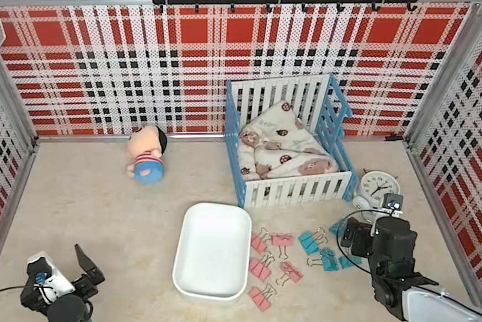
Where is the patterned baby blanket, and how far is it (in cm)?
(275, 144), 119.2 cm
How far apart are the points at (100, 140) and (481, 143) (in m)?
1.062
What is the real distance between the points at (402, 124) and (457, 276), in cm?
48.8
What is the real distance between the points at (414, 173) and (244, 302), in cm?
64.0
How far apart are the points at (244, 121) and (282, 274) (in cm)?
45.5
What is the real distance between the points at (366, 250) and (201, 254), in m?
0.372
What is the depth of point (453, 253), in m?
1.002
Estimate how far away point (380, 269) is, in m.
0.723
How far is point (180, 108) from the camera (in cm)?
123.0
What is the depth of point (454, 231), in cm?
108.4
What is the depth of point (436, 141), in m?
1.169
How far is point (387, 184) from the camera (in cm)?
106.4
